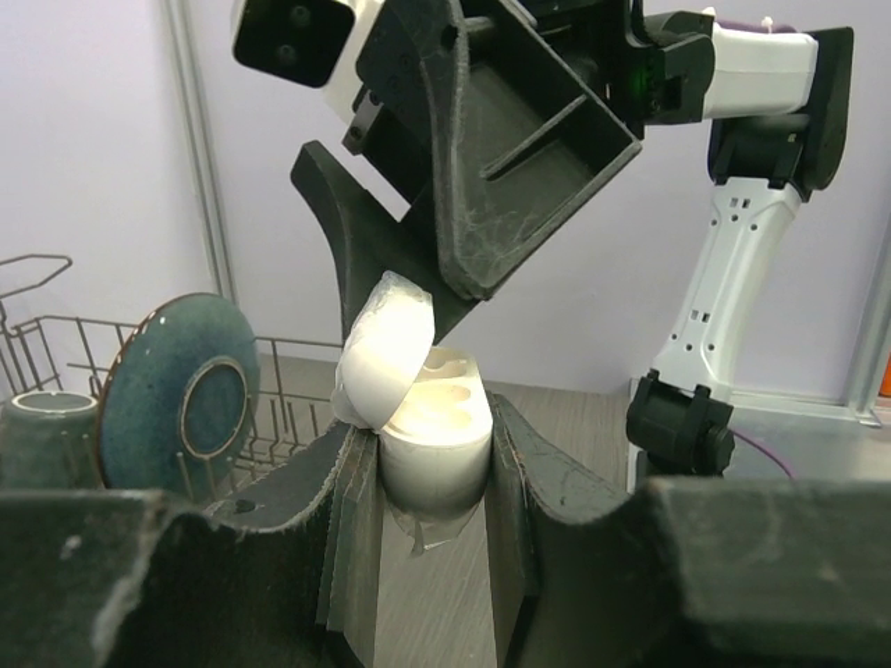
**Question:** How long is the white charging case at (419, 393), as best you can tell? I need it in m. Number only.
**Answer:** 0.054

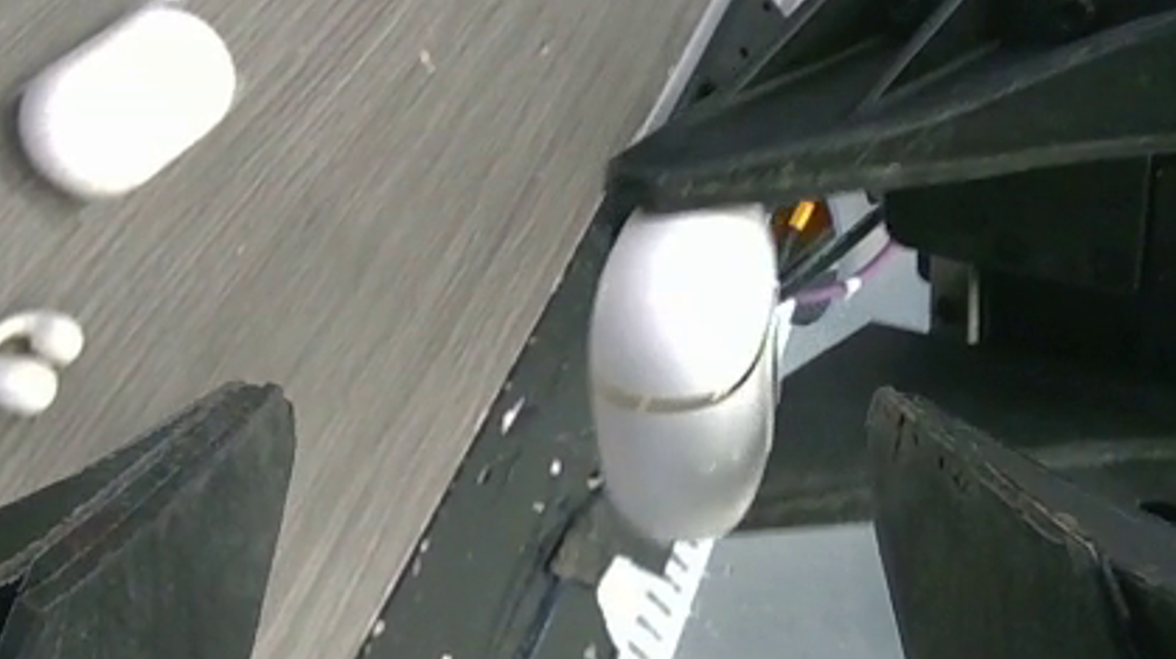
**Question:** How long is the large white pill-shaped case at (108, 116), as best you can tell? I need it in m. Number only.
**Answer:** 0.066

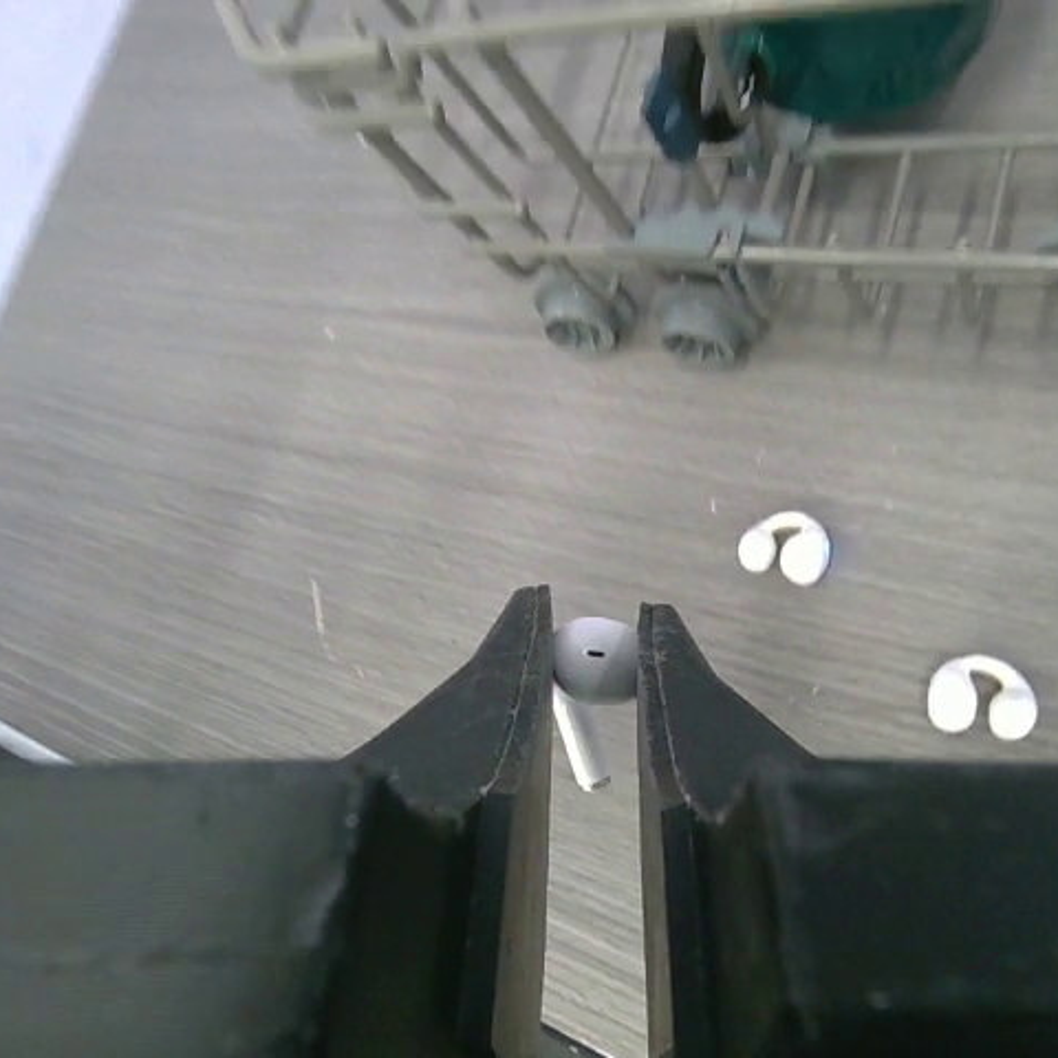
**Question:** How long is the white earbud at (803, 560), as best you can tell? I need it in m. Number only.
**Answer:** 0.027

